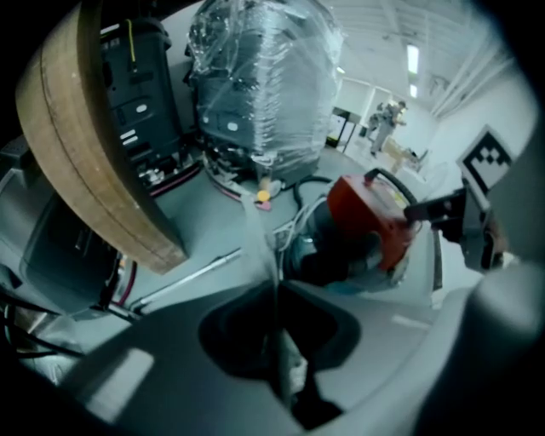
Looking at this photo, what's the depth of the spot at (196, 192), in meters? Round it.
0.73 m.

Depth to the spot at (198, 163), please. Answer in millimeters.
799 mm.

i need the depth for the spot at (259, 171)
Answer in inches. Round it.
25 in.

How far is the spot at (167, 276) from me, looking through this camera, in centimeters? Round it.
41 cm.

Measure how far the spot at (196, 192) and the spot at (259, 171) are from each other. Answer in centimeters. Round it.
43 cm.

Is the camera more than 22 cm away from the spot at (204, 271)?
Yes.

